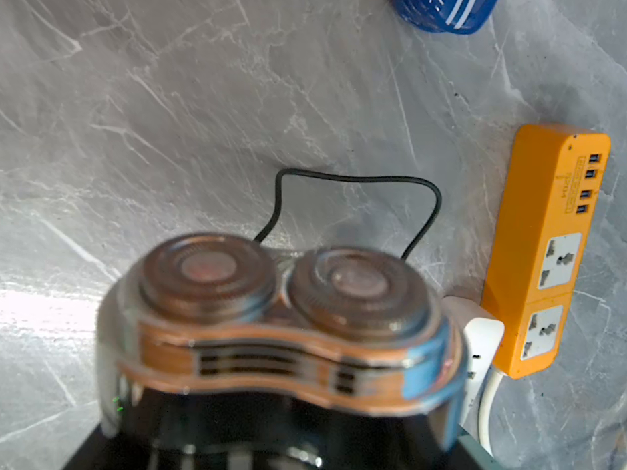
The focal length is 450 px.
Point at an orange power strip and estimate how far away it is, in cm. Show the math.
Location: (560, 158)
Edges: (509, 375), (566, 126)
Size in pixels = sqrt((566 - 509)^2 + (375 - 126)^2) = 255 px
True size: about 15.8 cm
Distance = focal length * true size / size in pixels = 450 * 15.8 / 255 = 27.9 cm
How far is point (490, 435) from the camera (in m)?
0.37
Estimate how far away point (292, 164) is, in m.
0.22
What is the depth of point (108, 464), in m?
0.06
